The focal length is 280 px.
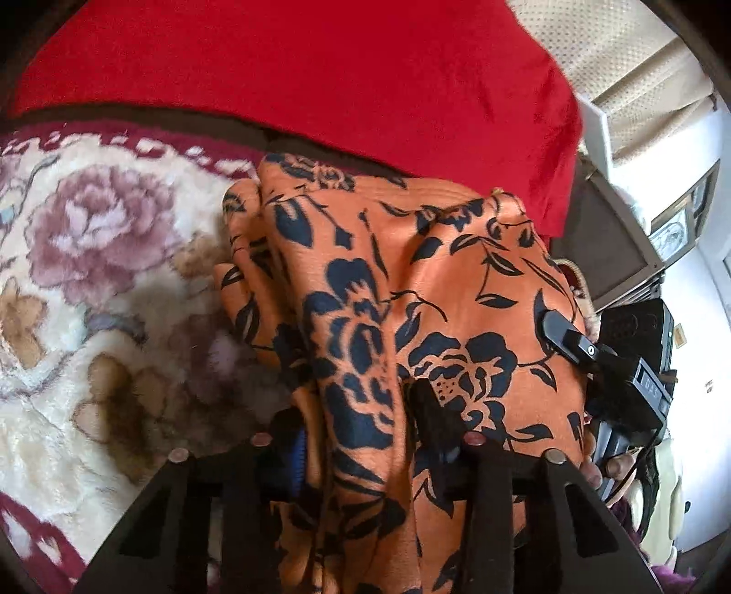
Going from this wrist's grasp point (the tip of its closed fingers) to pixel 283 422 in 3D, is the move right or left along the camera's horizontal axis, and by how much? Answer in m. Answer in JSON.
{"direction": "left", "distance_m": 0.026}

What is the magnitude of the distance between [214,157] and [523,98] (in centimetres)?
54.3

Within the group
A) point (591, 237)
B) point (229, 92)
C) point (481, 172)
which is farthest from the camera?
point (591, 237)

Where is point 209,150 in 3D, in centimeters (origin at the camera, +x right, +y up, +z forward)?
(-15.3, 15.8, 20.8)

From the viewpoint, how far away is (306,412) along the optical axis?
0.084m

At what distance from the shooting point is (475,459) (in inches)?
2.62

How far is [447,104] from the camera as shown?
0.324m

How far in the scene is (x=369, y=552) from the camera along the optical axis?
63 mm

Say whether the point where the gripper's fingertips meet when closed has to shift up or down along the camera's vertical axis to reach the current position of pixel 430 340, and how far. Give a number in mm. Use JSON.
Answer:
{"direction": "up", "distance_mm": 21}

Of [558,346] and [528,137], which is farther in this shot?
[528,137]

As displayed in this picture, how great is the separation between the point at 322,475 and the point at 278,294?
0.214ft

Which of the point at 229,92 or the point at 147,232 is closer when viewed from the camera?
the point at 147,232

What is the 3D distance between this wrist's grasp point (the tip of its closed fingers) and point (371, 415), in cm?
5.2

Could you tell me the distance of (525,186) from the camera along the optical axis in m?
0.460

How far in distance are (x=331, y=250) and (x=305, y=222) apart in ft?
0.041

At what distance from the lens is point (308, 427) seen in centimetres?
8.3

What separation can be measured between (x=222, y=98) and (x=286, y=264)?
0.961ft

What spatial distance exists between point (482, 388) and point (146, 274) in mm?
202

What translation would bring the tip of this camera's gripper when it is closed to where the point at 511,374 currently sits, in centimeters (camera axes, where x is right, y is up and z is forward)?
(7.7, 0.2, 0.0)

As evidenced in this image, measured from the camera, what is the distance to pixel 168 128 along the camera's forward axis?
0.649 ft

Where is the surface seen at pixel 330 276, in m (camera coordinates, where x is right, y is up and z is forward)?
(-0.011, 0.011, 0.085)

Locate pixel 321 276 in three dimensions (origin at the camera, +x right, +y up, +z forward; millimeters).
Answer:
(-13, 11, 83)

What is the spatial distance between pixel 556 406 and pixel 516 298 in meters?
0.069

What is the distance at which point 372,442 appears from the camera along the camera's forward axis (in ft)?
0.249

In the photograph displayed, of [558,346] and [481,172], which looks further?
[481,172]

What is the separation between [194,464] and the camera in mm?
61

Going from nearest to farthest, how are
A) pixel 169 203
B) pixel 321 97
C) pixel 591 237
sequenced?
pixel 169 203 < pixel 321 97 < pixel 591 237
